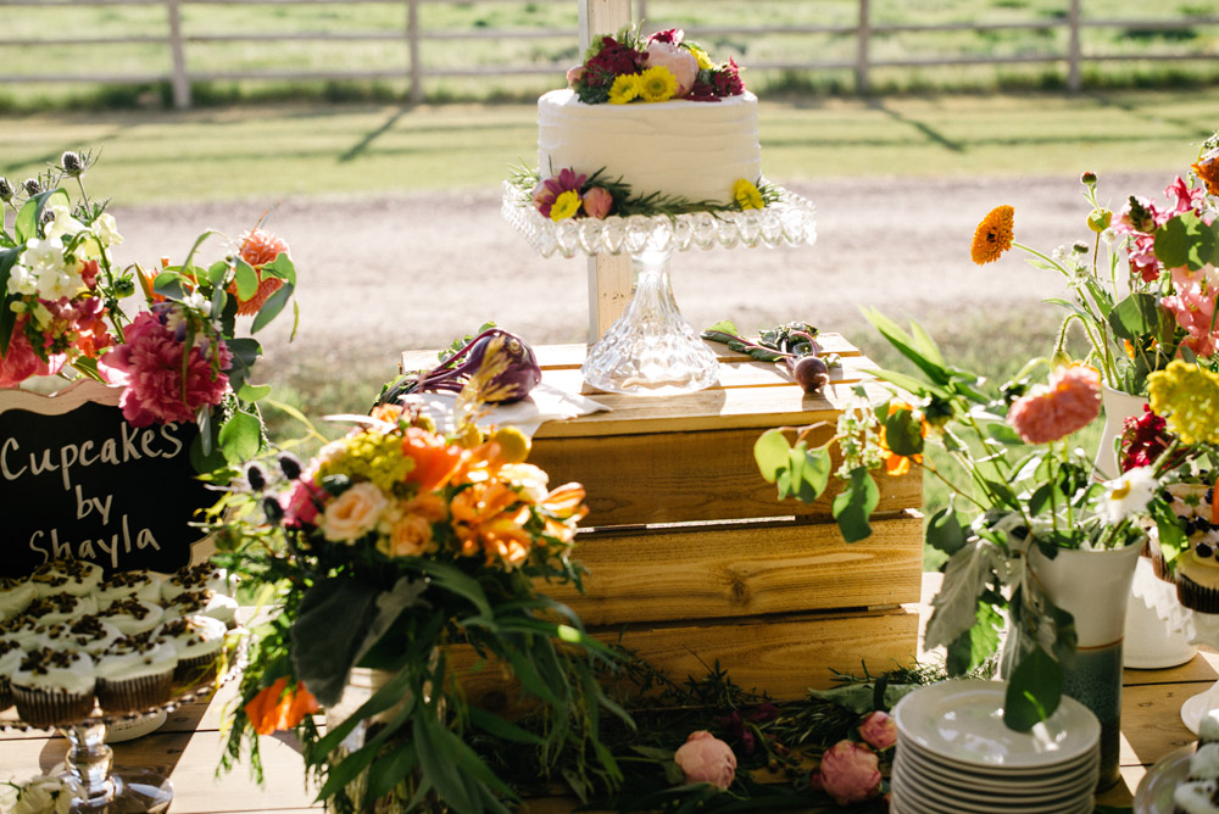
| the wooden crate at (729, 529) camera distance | 171 cm |
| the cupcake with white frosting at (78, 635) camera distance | 152 cm |
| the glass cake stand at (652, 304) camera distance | 182 cm |
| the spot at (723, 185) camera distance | 171 cm |
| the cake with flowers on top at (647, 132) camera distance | 168 cm |
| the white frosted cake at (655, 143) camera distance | 168 cm |
